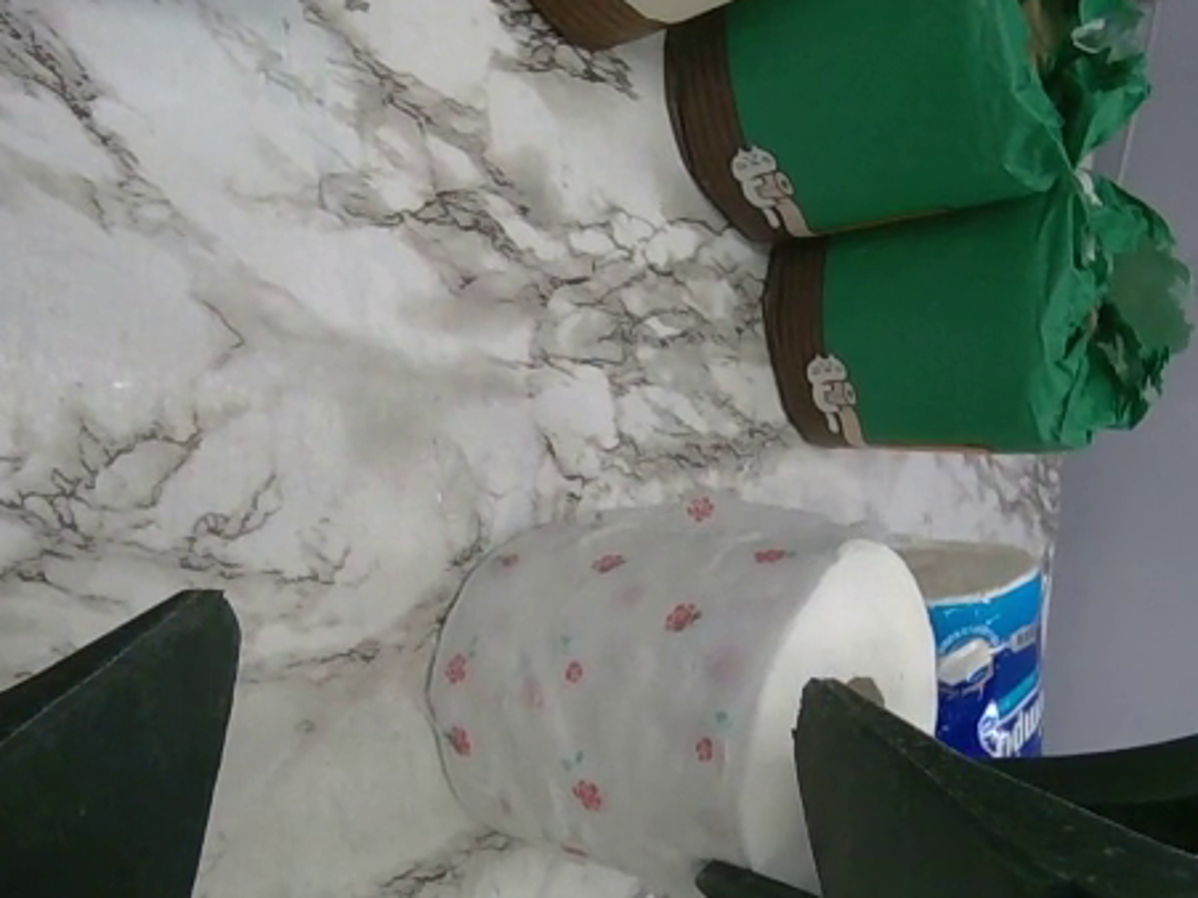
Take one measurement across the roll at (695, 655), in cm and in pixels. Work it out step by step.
Physical span ~ 11.2 cm
Edge pixels: (616, 868), (752, 505)
Span in pixels = sqrt((752 - 616)**2 + (868 - 505)**2) = 388 px
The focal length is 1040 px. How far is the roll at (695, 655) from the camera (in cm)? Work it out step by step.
Distance from the camera = focal length * physical span / span in pixels = 1040 * 11.2 / 388 = 30.0 cm
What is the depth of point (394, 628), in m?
0.311
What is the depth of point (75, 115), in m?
0.230
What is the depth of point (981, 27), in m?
0.321
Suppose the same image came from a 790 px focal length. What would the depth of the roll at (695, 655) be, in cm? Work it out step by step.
Distance from the camera = focal length * physical span / span in pixels = 790 * 11.2 / 388 = 22.8 cm
